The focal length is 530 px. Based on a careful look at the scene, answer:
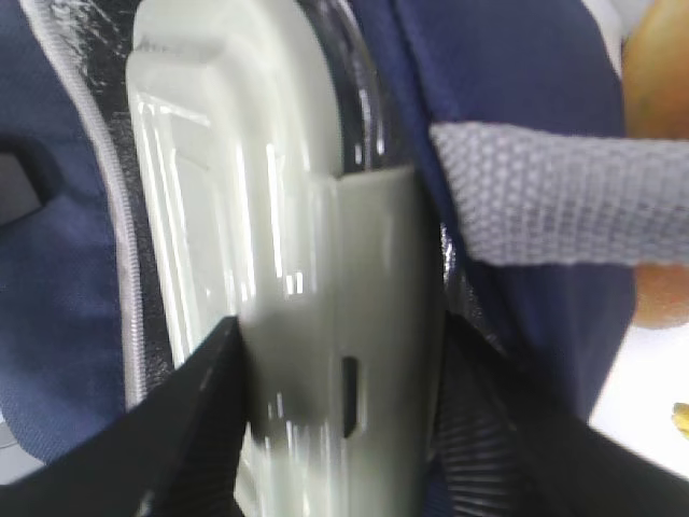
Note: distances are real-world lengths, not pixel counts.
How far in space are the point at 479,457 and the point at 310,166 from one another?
52mm

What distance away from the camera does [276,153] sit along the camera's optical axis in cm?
8.6

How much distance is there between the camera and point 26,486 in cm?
6.2

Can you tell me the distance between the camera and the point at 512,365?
9.4cm

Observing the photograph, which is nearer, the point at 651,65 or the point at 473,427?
the point at 473,427

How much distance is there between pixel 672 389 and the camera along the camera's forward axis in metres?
0.23

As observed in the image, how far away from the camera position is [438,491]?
4.39 inches

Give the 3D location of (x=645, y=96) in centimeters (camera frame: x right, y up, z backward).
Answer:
(9.4, 4.5, -16.7)

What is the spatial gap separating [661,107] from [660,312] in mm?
68

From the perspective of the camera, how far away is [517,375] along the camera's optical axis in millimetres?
90

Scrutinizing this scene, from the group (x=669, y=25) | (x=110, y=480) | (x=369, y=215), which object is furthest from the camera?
(x=669, y=25)

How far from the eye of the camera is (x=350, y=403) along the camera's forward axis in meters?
0.09

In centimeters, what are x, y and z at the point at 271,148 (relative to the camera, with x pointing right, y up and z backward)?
(-1.2, 1.5, -8.7)

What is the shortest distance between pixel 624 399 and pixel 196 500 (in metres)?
0.23

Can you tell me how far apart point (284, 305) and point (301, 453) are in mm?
31

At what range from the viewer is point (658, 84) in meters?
0.16

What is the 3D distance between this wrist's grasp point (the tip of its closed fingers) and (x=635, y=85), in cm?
12.9

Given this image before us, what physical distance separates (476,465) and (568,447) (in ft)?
0.06

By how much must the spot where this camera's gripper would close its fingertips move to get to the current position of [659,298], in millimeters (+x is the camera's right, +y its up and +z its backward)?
(104, 6, -55)

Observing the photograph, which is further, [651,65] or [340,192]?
[651,65]

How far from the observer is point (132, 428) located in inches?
2.97

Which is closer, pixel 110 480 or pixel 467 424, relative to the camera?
pixel 110 480

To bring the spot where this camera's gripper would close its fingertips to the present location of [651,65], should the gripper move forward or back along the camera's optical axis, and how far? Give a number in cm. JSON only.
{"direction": "forward", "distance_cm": 4.5}

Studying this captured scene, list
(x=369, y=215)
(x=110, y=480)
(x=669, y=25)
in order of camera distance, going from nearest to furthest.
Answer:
(x=110, y=480) → (x=369, y=215) → (x=669, y=25)

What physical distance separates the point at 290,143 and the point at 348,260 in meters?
0.02

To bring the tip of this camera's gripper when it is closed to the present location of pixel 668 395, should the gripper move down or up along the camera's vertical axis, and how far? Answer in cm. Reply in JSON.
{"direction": "down", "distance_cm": 4.3}

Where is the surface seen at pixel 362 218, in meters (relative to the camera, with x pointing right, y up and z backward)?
(0.002, 0.003, -0.083)
